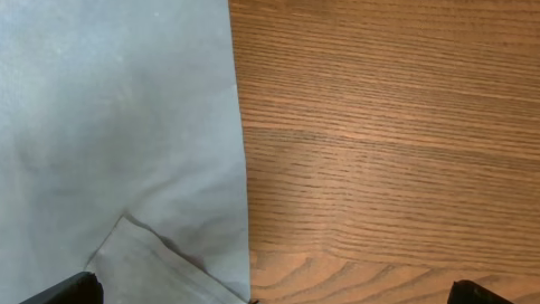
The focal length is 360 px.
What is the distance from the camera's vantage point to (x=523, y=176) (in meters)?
0.27

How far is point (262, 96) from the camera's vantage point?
259 mm

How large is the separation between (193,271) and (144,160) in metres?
0.08

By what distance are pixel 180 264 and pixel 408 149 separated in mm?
182

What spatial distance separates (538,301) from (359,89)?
217 millimetres

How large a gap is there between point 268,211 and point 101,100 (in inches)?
5.33

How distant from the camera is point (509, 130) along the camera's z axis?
0.889ft

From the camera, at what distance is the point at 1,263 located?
8.98 inches

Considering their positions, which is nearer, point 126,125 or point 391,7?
point 126,125

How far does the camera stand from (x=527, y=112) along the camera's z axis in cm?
27.2

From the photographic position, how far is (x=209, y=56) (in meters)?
0.25

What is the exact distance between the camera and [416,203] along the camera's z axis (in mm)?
266

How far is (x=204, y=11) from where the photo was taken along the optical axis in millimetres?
252

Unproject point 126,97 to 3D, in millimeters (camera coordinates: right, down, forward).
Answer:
(-95, -36, 244)

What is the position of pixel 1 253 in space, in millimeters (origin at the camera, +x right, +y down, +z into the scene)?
(-170, 64, 228)

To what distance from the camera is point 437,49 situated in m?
0.27

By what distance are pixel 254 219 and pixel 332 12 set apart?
0.519 feet

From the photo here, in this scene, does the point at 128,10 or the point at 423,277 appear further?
the point at 423,277

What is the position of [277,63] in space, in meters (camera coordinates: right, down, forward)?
(0.006, -0.063, 0.260)

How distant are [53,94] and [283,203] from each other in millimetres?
168

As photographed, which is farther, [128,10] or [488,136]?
[488,136]
